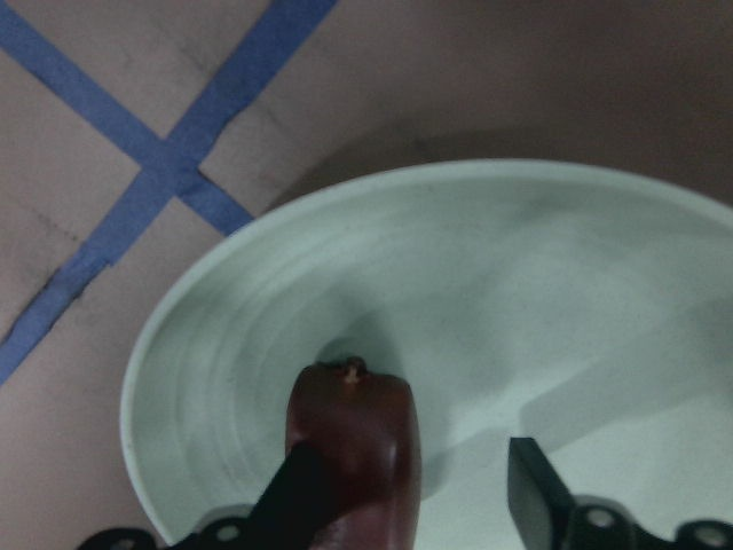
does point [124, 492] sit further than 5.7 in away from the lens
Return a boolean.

true

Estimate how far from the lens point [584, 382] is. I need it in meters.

0.150 m

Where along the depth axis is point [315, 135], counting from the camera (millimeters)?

125 mm

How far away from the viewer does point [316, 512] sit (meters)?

0.132 m

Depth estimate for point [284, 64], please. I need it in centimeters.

11.9 cm

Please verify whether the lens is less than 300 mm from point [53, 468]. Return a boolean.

true

